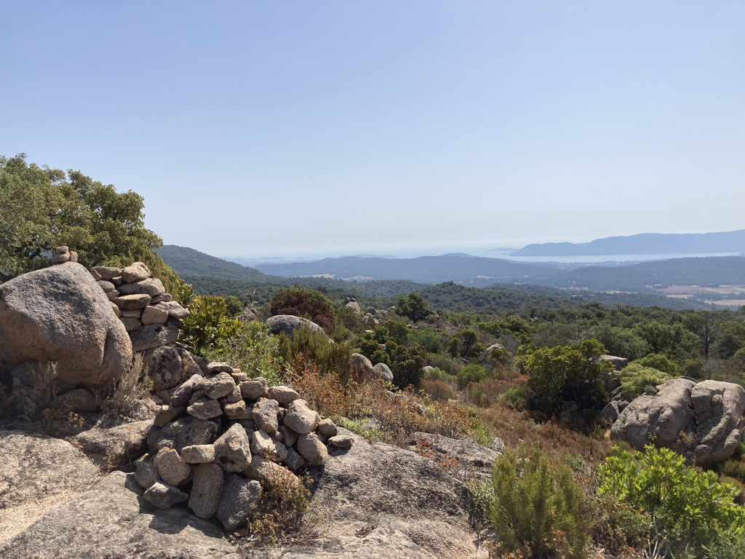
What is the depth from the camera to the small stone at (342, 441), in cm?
507.4
